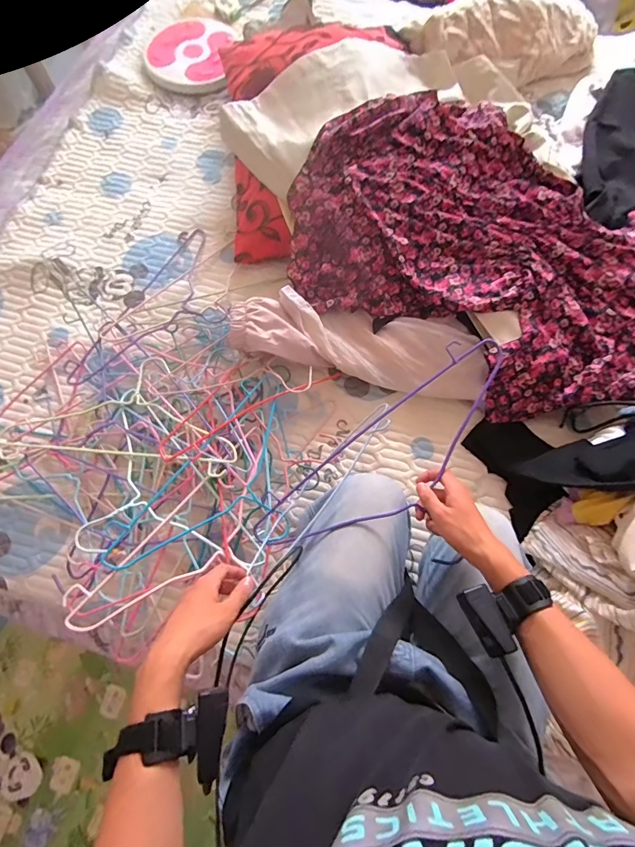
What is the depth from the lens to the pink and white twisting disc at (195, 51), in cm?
110.8
